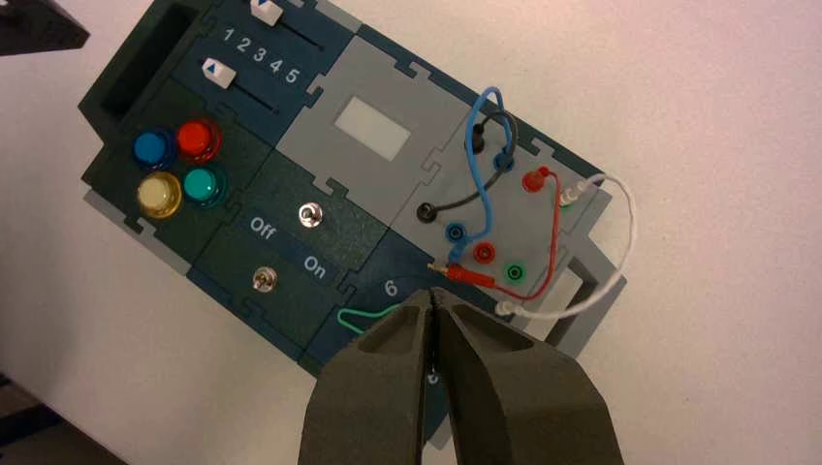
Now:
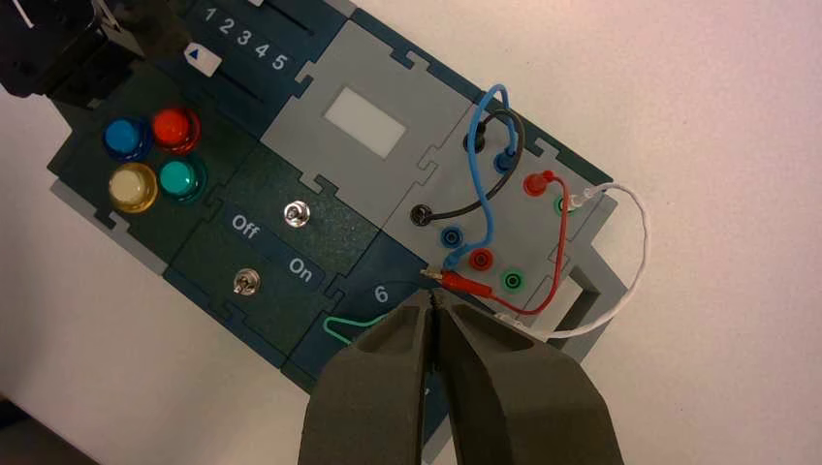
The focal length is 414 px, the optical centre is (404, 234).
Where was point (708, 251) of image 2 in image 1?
[705, 244]
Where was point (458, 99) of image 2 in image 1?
[459, 105]
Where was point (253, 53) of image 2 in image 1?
[268, 69]
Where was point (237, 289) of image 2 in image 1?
[255, 286]
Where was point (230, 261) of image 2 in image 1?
[249, 260]
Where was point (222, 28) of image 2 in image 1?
[239, 47]
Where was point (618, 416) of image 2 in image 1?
[624, 406]
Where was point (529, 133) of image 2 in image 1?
[525, 132]
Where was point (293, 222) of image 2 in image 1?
[307, 222]
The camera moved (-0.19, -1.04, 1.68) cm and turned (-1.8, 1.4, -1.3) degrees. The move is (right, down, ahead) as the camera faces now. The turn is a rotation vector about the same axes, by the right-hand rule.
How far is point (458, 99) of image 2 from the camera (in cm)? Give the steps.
Match in image 1: (459, 105)
Lens distortion: small
Corrected for the turn = (459, 105) rotated by (1.8, -1.4, 1.3) degrees = (452, 92)
Disparity in y = 92 - 99 = -7 px, too small to triangulate
Depth by eye ≈ 25.9 cm
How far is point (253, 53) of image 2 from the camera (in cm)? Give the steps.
Match in image 1: (268, 69)
Lens distortion: small
Corrected for the turn = (268, 69) rotated by (1.8, -1.4, 1.3) degrees = (259, 49)
Disparity in x = 259 - 253 = 6 px, too small to triangulate
Depth by eye ≈ 26.8 cm
